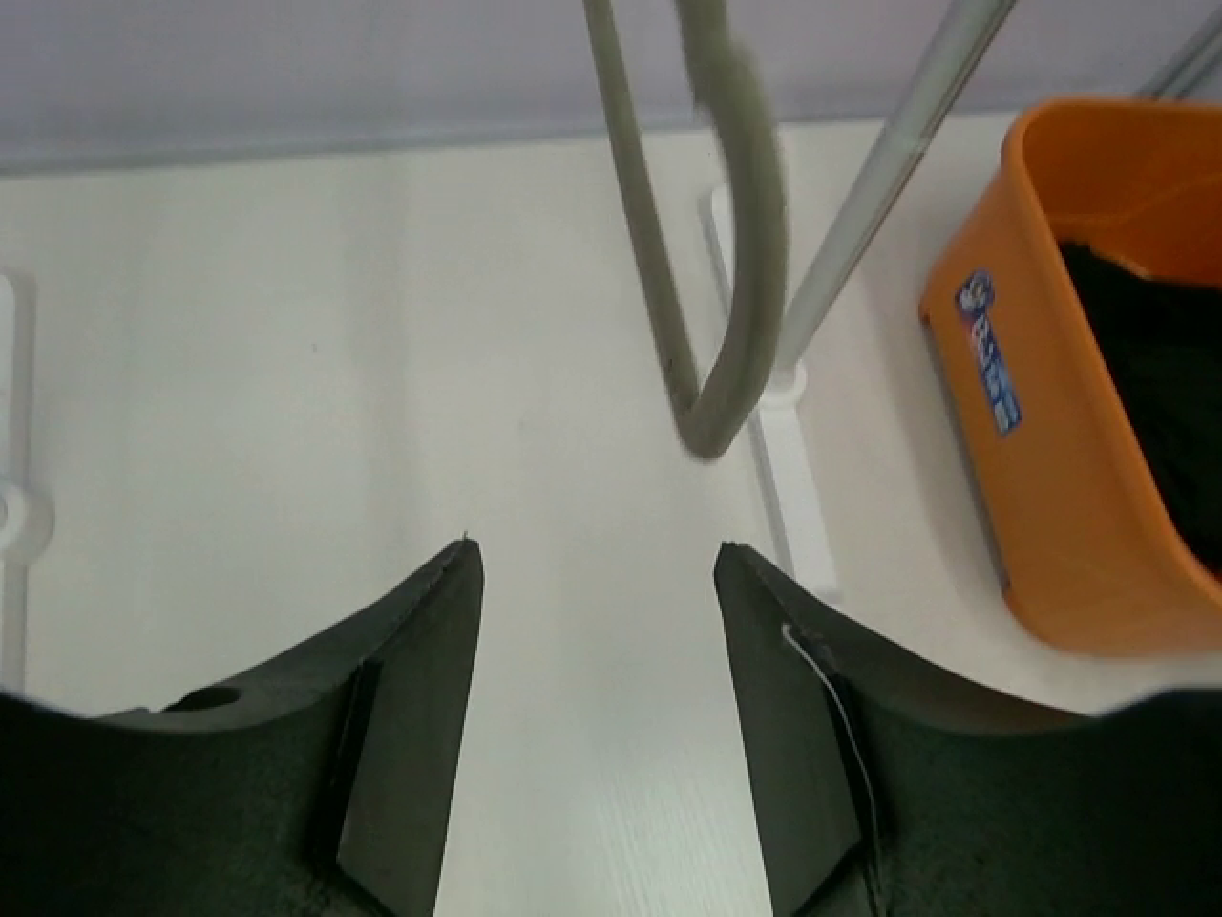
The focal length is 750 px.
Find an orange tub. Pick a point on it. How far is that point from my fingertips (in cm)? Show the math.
Where the fingertips would meet: pixel (604, 562), depth ≈ 14.9 cm
Orange tub: pixel (1114, 176), depth ≈ 57.9 cm
Forward = object depth - fingertip depth = 57.9 - 14.9 = 43.0 cm
Right of the fingertips ≈ 39.6 cm
Down from the fingertips ≈ -24.7 cm
Straight-line distance = √(forward² + right² + down²) = √(43.0² + 39.6² + (-24.7)²) = 63.5 cm
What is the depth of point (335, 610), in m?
0.466
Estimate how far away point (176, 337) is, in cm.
52.7
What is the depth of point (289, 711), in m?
0.066
